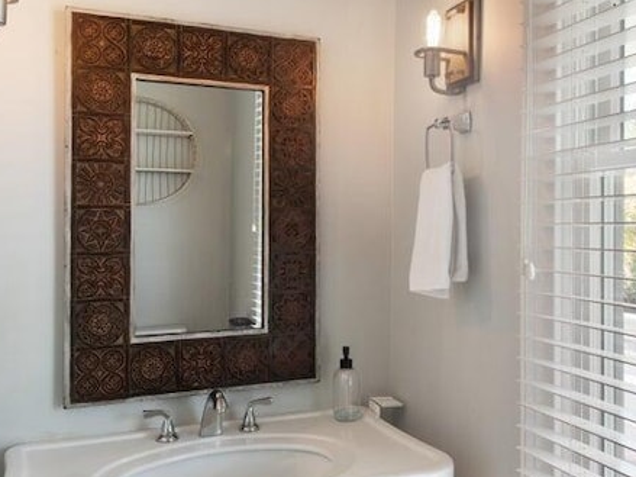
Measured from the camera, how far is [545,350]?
146cm

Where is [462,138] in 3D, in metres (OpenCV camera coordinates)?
(0.39, -0.27, 1.77)

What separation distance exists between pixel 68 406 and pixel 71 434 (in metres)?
0.08

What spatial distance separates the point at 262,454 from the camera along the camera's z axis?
1.83 metres

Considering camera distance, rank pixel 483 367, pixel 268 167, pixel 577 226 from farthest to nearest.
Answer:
pixel 268 167 → pixel 483 367 → pixel 577 226

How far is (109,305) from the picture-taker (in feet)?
6.01

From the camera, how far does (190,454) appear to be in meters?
1.75

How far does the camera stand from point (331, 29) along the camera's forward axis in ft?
6.88

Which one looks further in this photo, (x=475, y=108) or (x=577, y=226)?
(x=475, y=108)

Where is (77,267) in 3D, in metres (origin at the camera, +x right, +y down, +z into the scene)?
(-0.62, 0.08, 1.80)

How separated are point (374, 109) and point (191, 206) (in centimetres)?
66

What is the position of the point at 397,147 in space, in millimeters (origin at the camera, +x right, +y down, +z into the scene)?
(255, -291, 2132)

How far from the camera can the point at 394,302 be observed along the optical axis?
2152 mm

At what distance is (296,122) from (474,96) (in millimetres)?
560

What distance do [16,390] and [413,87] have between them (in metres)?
1.38

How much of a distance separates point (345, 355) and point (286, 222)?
434 mm

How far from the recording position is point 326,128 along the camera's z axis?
2.08 m

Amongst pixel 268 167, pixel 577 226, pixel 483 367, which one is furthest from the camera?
pixel 268 167

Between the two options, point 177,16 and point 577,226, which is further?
point 177,16

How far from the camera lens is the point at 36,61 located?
1.80 metres

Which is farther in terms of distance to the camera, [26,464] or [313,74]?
[313,74]

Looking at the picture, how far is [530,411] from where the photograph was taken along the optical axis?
1.47 metres

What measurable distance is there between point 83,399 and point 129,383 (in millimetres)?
120
